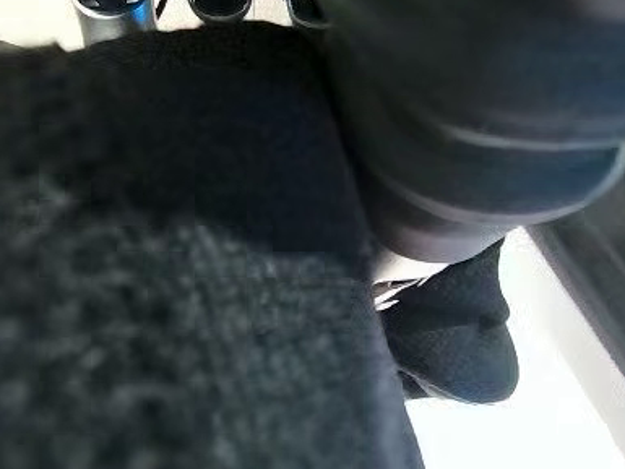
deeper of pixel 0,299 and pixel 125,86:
Pixel 125,86.
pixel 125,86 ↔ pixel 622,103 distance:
7 cm.
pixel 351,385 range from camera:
7 cm.
